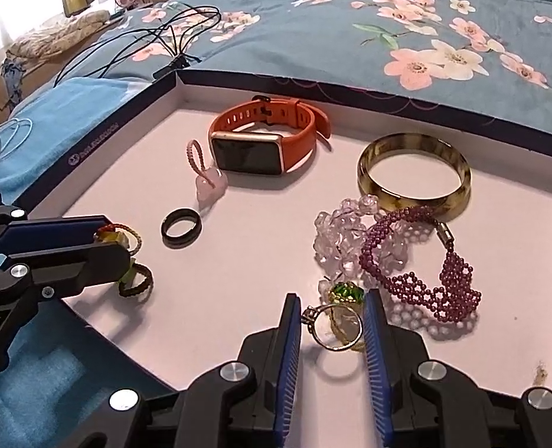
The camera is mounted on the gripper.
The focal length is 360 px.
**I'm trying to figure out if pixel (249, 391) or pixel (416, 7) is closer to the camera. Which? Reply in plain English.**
Pixel (249, 391) is the nearer one.

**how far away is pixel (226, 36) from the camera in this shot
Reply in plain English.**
It's roughly 70.9 centimetres from the lens.

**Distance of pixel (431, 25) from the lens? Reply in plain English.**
About 47.2 centimetres.

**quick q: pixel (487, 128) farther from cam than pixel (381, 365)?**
yes

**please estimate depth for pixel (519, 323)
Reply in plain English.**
Depth: 12.0 centimetres.

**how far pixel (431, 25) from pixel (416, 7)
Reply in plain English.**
It comes to 11.2 centimetres.

